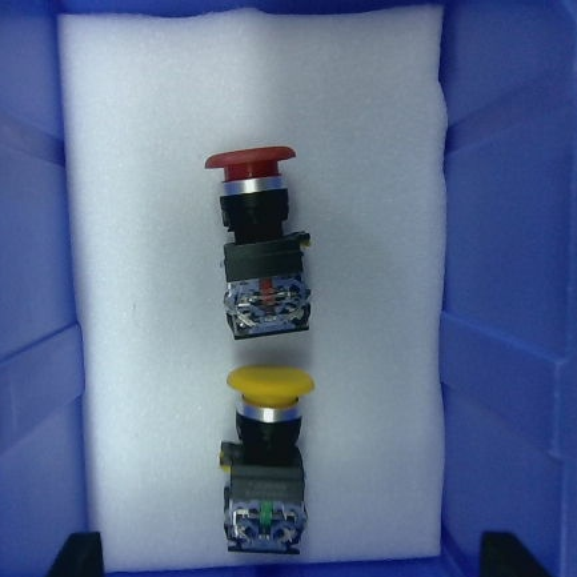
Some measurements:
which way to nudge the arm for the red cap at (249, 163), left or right left
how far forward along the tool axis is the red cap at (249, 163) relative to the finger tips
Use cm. 10.1 centimetres
